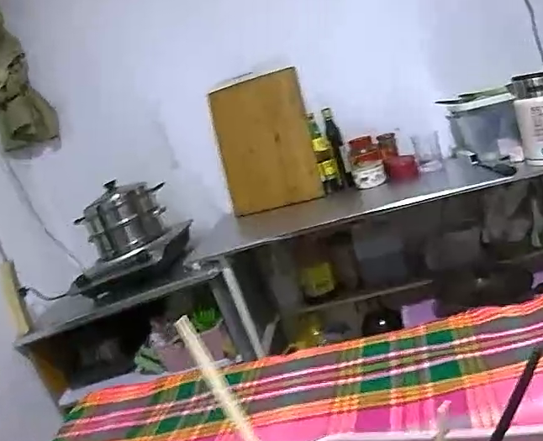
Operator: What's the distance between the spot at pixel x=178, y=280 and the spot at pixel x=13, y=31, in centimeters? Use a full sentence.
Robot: Measured point to point, the spot at pixel x=178, y=280 and the spot at pixel x=13, y=31 are 125 cm apart.
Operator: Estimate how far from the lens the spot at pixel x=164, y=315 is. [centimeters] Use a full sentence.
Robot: Measured from the camera, the spot at pixel x=164, y=315 is 150 cm away.
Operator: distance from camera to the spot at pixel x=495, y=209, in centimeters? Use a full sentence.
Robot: The distance from the camera to the spot at pixel x=495, y=209 is 150 cm.
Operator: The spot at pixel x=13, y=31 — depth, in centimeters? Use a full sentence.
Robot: In this image, the depth of the spot at pixel x=13, y=31 is roughly 173 cm.
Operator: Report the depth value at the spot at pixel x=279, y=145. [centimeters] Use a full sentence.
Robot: The distance between the lens and the spot at pixel x=279, y=145 is 165 cm.
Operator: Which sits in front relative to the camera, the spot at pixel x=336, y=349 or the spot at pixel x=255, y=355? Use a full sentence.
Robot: Of the spot at pixel x=336, y=349 and the spot at pixel x=255, y=355, nearest the camera position is the spot at pixel x=336, y=349.
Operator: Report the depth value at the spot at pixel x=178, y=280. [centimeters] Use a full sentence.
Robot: Relative to the camera, the spot at pixel x=178, y=280 sits at a depth of 135 cm.
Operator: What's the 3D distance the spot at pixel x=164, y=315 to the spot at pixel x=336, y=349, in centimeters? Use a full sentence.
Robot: The distance from the spot at pixel x=164, y=315 to the spot at pixel x=336, y=349 is 95 cm.
